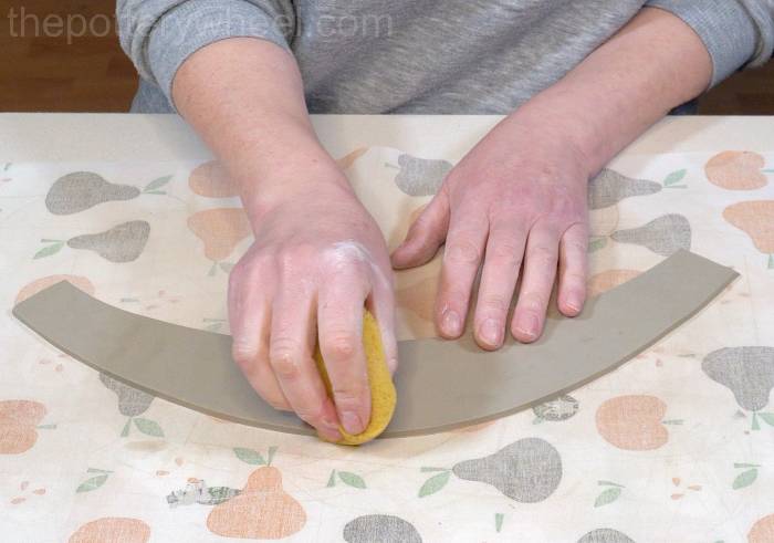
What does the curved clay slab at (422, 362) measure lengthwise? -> 45.1 cm
